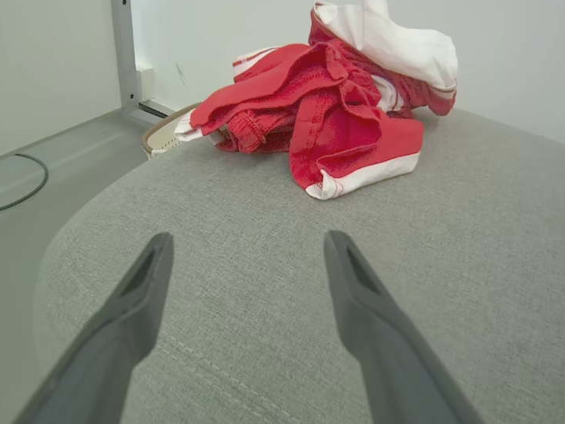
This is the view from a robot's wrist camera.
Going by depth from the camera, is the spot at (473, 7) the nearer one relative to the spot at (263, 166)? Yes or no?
no
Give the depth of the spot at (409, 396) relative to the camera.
approx. 6.6 cm
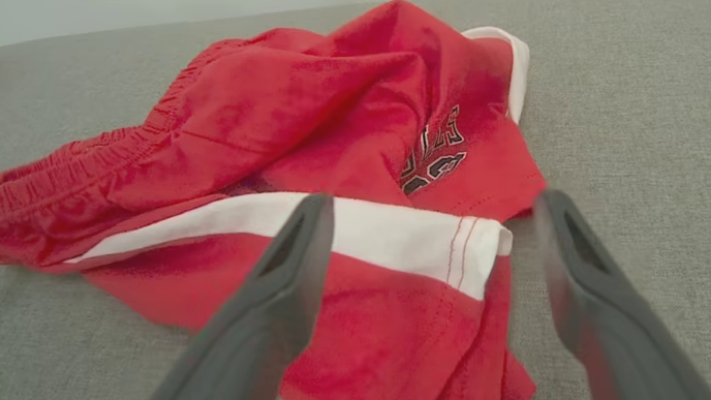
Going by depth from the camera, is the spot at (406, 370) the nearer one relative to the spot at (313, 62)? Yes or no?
yes
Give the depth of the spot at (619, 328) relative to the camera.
approx. 7.2 cm
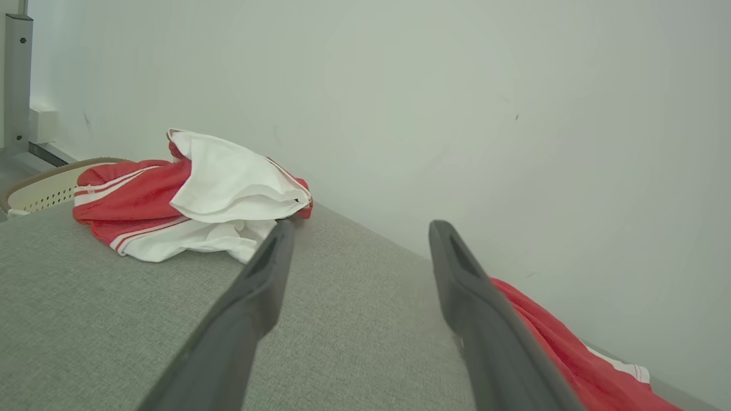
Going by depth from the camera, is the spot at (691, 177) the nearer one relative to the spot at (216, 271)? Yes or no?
no
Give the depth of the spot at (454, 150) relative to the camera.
approx. 63.0 cm
